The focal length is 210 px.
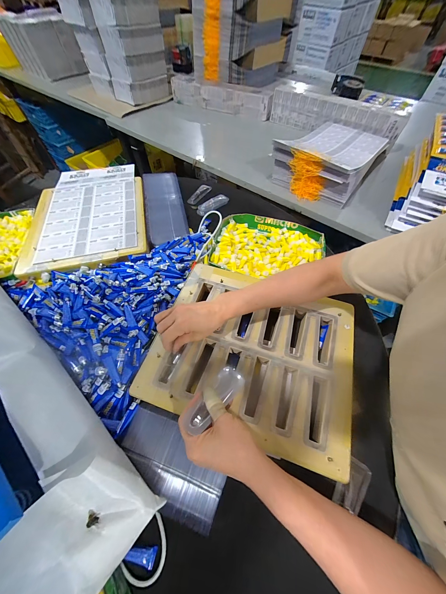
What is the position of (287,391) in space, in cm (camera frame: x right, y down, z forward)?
(11.5, 16.9, 37.7)

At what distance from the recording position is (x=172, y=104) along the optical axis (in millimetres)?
1118

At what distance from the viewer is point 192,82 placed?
3.442 feet

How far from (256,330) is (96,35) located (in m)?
1.551

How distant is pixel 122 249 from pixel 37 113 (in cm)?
231.3

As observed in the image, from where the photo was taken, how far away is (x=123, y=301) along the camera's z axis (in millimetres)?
420

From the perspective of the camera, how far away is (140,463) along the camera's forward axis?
1.004ft

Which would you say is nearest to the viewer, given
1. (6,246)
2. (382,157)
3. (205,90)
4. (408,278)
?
(408,278)

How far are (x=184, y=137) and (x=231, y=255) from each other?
0.802 meters

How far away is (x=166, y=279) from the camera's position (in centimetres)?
47.5

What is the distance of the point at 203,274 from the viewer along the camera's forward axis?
474mm

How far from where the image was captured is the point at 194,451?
24.6 cm

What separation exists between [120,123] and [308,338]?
126.1 centimetres

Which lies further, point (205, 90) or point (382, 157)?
point (205, 90)

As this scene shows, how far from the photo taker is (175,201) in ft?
2.062

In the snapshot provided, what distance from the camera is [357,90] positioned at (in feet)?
3.824

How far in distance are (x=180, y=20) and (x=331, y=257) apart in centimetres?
204.7

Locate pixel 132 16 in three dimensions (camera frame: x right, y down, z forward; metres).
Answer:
(-0.421, -1.298, 0.980)

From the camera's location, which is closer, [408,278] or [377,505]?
[408,278]

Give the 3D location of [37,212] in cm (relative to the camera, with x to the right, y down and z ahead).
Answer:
(-53.8, -24.4, 61.3)

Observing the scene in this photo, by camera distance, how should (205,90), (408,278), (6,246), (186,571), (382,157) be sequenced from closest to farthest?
1. (408,278)
2. (186,571)
3. (6,246)
4. (382,157)
5. (205,90)

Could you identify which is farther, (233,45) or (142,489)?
(233,45)

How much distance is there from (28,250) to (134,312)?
35.3 cm
